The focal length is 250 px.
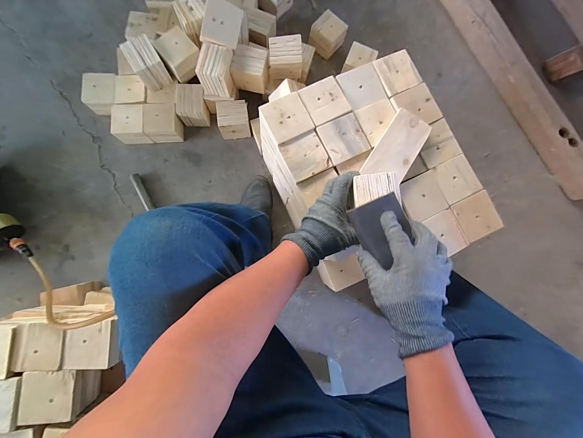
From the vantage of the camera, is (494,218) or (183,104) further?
(183,104)

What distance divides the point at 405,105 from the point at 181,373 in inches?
24.85

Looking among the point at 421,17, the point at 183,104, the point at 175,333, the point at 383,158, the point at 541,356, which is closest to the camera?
the point at 175,333

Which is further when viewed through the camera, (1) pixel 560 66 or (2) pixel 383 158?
(1) pixel 560 66

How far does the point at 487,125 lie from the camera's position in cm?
91.8

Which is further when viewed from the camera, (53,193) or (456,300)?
(53,193)

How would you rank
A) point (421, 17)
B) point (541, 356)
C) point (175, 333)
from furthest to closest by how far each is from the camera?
point (421, 17), point (541, 356), point (175, 333)

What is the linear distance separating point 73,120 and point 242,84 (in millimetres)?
590

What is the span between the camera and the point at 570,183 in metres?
0.865

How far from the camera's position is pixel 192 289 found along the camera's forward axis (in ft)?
0.997

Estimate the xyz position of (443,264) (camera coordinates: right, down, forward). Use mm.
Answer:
(206, 61, 334)

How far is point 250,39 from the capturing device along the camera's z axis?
79.3cm

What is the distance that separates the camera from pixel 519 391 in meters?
0.332

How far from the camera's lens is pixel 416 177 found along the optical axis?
1.784 feet

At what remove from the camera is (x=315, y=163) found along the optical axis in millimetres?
524

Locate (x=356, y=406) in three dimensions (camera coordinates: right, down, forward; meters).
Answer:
(0.107, 0.309, 0.408)

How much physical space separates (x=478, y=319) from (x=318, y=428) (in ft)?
1.274

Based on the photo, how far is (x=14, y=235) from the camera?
742mm

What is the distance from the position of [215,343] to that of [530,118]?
1.211m

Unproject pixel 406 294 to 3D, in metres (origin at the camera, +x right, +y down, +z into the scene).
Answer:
(0.144, 0.095, 0.310)

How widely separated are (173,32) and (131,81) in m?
0.203

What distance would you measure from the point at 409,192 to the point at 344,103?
0.787 feet

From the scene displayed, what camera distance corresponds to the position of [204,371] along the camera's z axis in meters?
0.225
